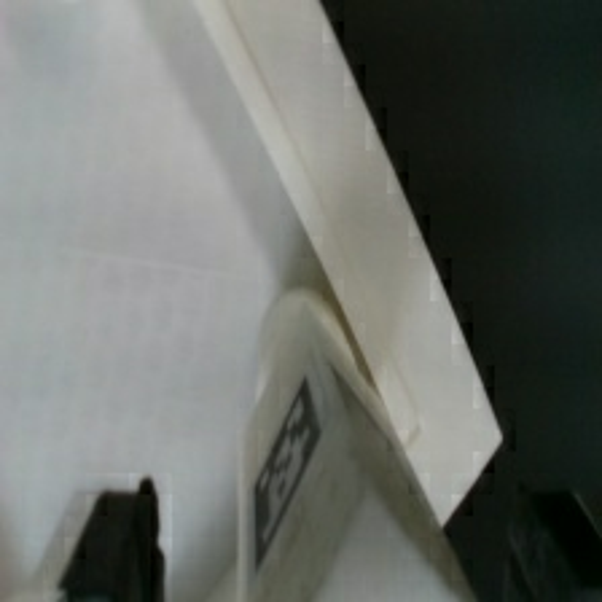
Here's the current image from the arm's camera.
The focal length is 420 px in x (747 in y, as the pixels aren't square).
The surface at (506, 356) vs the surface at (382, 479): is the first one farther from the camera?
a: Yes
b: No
a
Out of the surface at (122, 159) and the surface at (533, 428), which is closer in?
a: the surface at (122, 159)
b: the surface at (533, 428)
a
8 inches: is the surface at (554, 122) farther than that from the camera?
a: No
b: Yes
a
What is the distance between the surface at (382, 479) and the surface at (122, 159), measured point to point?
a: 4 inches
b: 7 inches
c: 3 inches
a
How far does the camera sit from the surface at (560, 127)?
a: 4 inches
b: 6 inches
b
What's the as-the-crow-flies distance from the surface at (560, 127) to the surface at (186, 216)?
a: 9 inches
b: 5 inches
b
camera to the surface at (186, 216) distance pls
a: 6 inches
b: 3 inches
a
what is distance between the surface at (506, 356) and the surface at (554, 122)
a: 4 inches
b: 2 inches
b
